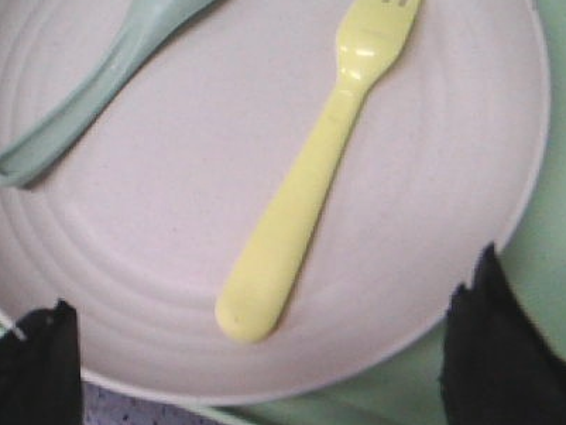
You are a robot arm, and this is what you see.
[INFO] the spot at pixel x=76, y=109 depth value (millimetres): 272
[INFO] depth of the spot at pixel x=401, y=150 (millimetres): 262
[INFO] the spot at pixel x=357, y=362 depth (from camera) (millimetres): 216
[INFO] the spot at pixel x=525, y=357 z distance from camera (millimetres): 94
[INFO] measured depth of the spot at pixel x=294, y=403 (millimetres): 241
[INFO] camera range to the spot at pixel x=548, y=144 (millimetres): 261
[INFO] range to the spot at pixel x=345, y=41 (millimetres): 272
